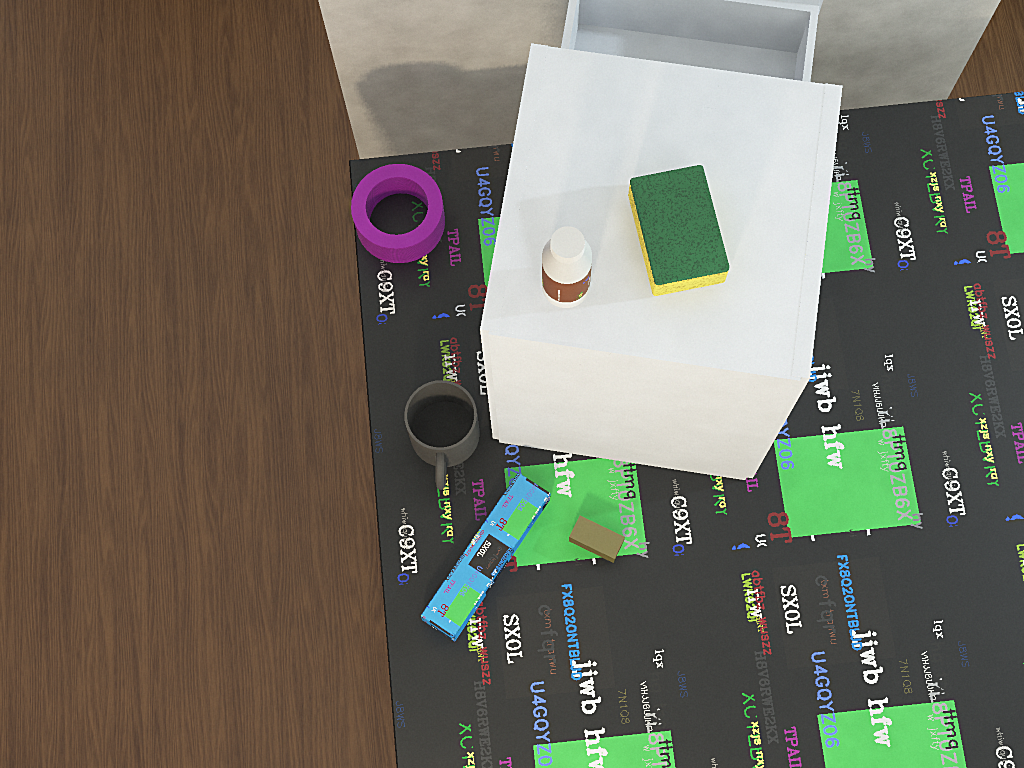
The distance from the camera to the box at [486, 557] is 1.72m.
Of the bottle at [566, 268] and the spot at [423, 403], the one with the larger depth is the spot at [423, 403].
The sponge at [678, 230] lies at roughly 1.41m from the camera.
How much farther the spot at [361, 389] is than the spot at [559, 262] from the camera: 1.34m.
